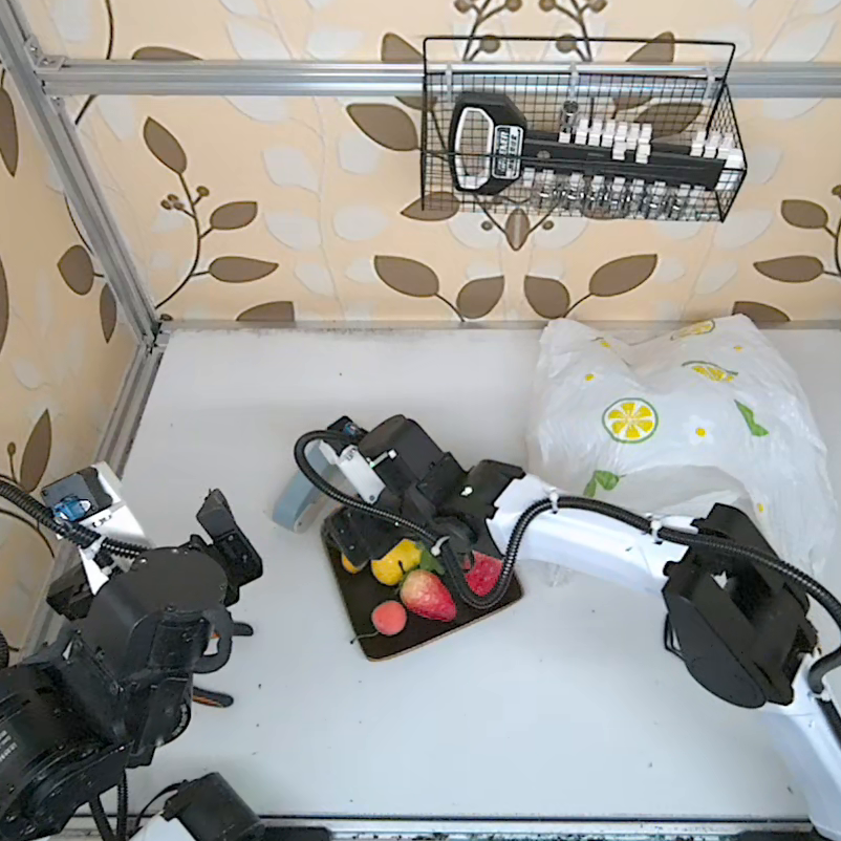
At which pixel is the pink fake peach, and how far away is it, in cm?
(390, 617), 88.4 cm
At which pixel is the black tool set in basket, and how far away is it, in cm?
(492, 151), 86.1 cm
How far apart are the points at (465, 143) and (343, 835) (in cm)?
75.0
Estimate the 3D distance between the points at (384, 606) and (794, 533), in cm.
48.7
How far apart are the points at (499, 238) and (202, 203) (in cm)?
42.7
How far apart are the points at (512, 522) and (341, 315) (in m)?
0.700
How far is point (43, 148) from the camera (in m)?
0.990
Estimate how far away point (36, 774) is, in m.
0.395
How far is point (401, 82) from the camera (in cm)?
91.3
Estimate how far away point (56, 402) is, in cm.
101.5
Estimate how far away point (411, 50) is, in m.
0.916
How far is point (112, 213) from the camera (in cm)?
110.5
